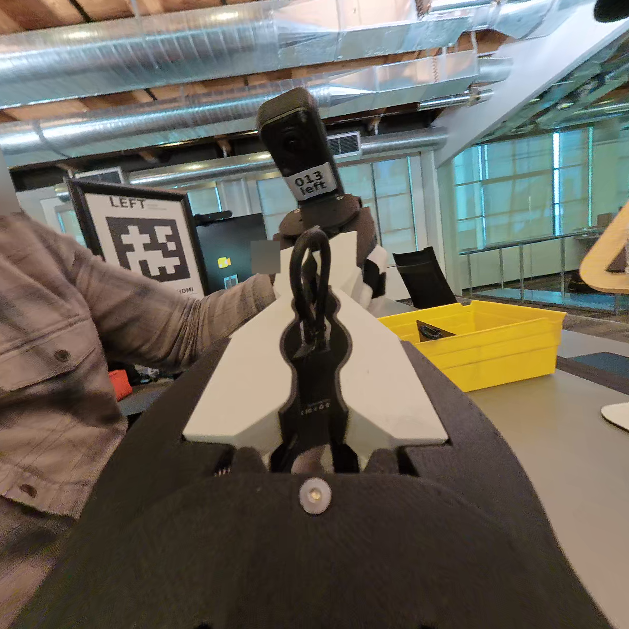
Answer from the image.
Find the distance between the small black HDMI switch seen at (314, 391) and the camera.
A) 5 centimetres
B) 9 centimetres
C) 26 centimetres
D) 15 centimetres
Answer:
D
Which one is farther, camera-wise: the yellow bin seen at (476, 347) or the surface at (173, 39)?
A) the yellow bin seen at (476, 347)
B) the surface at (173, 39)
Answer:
B
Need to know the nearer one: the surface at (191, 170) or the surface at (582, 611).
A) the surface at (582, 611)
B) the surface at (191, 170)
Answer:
A
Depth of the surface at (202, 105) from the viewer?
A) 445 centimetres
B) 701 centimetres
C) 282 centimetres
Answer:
C
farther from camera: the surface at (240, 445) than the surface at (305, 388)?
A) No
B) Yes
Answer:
A
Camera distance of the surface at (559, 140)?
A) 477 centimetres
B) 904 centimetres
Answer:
A
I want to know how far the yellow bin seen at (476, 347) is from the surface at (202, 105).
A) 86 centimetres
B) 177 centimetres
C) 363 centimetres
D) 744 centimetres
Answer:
C
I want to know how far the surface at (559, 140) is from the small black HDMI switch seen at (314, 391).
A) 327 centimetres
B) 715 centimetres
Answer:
B
